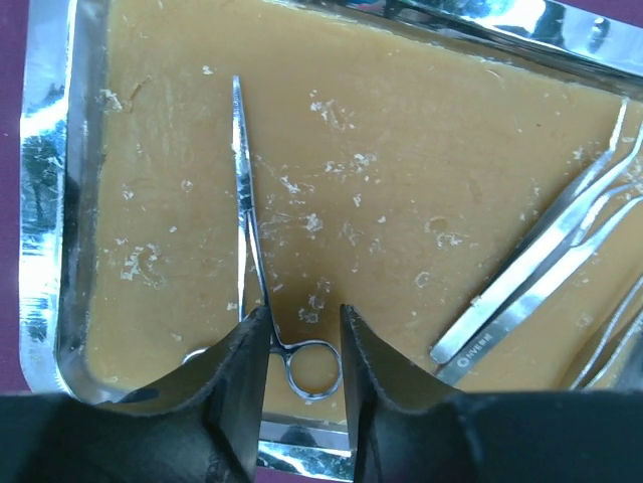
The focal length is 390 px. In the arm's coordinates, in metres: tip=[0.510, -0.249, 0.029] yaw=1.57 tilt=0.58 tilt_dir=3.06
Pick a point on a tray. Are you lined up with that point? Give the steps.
Tray: pixel (590, 49)
Spot straight below the gripper: (306, 302)
Gap right in the picture ≈ 0.093 m
Gap up in the picture ≈ 0.091 m
Picture right, in the arm's axes = (cos(yaw), sin(yaw)) = (cos(1.57), sin(1.57)) = (0.001, 1.000)
Picture up, in the arm's axes = (-sin(yaw), cos(yaw)) = (-1.000, 0.001)
Move = gap right × picture right + gap up × picture up = 0.093 × (0.001, 1.000) + 0.091 × (-1.000, 0.001) = (-0.091, 0.093) m
Target = tip + move = (0.510, -0.249) + (-0.091, 0.093) = (0.419, -0.156) m
Length of the move = √((-0.091)² + 0.093²) = 0.130 m
Lined up (within 0.02 m)? 0.130 ≥ 0.02, so no
